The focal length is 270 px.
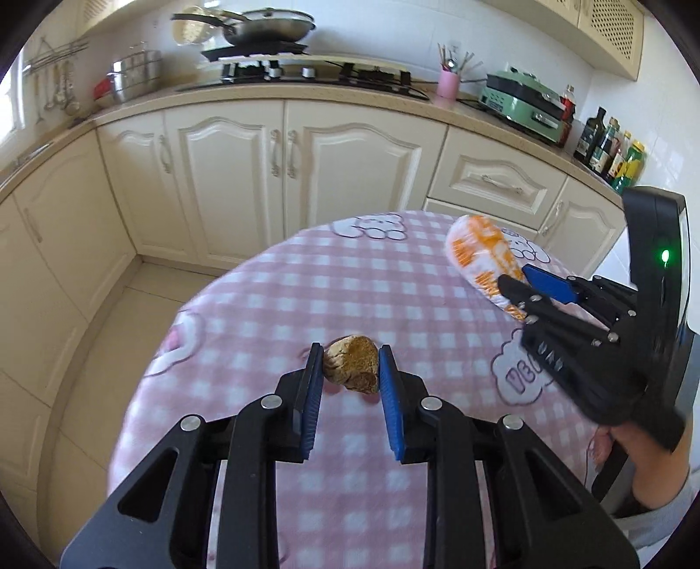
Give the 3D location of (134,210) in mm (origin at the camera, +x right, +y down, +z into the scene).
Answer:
(-915, -315, 847)

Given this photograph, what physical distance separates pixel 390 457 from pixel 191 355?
0.144 metres

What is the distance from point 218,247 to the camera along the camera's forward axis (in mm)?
962

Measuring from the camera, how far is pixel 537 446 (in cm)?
4.9

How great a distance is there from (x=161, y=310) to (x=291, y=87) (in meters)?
0.989

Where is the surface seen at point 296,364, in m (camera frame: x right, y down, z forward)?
(-0.034, 0.052, 0.168)

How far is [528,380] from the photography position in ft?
0.573

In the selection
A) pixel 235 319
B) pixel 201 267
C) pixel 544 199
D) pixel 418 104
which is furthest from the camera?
pixel 201 267

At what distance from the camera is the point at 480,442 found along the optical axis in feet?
0.199

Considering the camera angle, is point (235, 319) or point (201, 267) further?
point (201, 267)

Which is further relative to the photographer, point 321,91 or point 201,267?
point 201,267

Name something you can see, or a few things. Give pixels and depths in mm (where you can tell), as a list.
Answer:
- grey sleeve [666,511]
- round table [271,306]: 195 mm

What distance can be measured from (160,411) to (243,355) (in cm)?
7.2

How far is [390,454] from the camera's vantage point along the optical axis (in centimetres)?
13.5

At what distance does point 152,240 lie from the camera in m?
0.969

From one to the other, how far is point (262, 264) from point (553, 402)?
0.275m

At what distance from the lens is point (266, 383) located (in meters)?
0.156

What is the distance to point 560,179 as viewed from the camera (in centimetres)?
57.2
